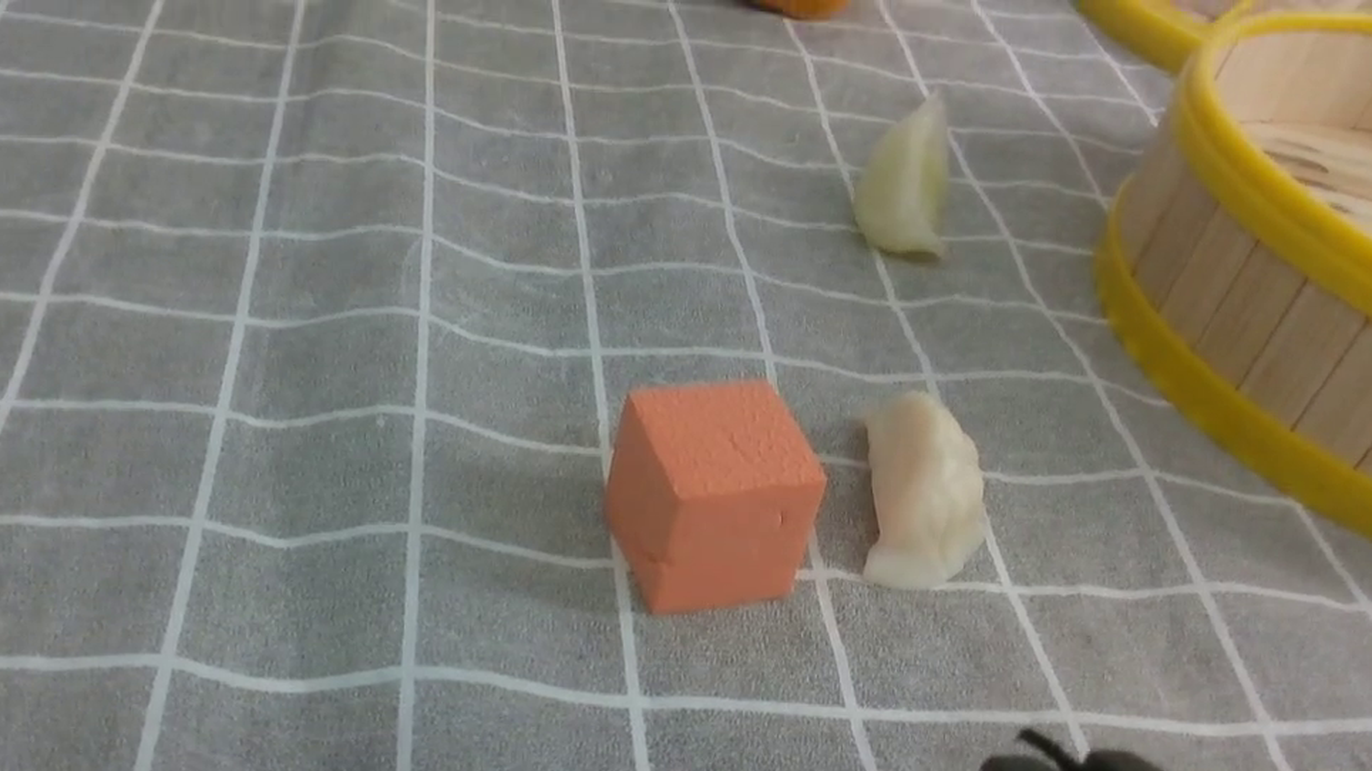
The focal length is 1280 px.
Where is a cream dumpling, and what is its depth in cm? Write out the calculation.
Pixel: (924, 488)
Opposite edges: (871, 489), (984, 492)
Apparent size = √((984 − 871)² + (492 − 489)²) = 113 px
True size ≈ 2.7 cm
Depth = focal length × true size ÷ apparent size = 1280 × 2.7 ÷ 113 = 30.6 cm
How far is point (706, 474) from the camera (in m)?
0.274
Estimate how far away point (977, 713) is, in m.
0.284
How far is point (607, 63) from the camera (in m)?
0.488
